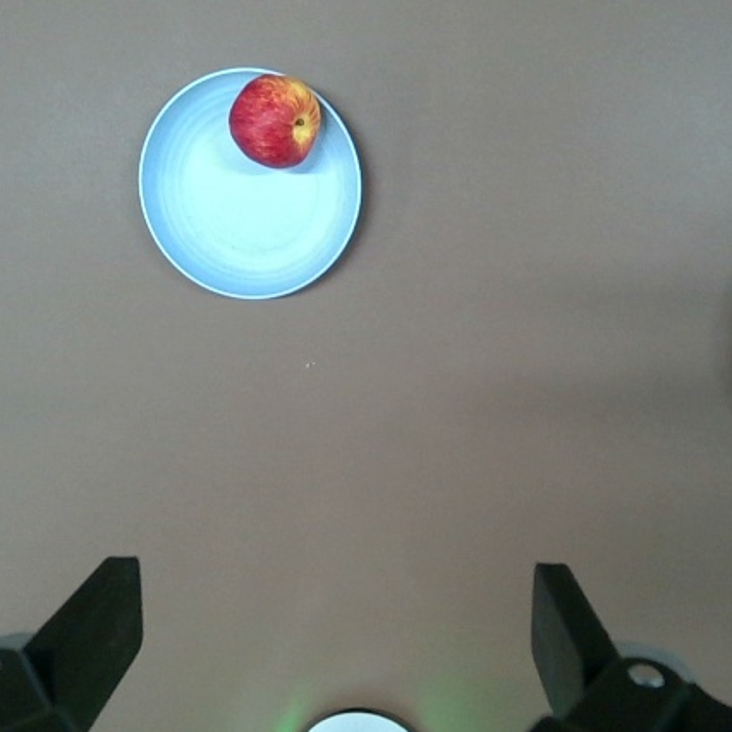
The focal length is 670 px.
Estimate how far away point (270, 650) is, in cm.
71.5
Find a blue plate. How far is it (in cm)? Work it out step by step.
Pixel: (246, 229)
Edges: (140, 183), (359, 183)
Span in pixels = 359 - 140 = 219 px
Actual span ≈ 19.6 cm
Distance from the camera = focal length · actual span / span in pixels = 670 · 19.6 / 219 = 60.0 cm
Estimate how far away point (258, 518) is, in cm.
68.1
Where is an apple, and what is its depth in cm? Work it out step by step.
Pixel: (277, 110)
Edges: (258, 162), (290, 77)
Span in pixels = √((290 - 258)² + (162 - 77)²) = 91 px
Actual span ≈ 7.3 cm
Distance from the camera = focal length · actual span / span in pixels = 670 · 7.3 / 91 = 53.7 cm
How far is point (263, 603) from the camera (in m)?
0.703
